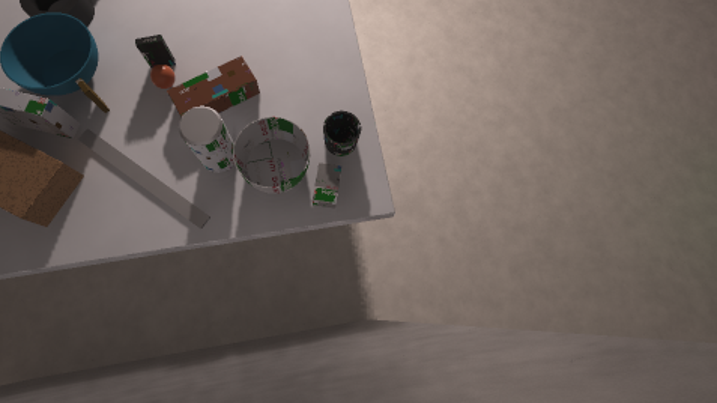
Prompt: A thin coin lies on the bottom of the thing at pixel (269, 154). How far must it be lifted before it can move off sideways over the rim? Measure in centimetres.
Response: 6 cm

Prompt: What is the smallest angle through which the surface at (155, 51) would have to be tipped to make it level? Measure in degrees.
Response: 90°

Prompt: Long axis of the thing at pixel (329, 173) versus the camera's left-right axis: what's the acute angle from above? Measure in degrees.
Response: 83°

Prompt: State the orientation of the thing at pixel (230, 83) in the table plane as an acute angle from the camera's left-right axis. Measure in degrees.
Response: 32°

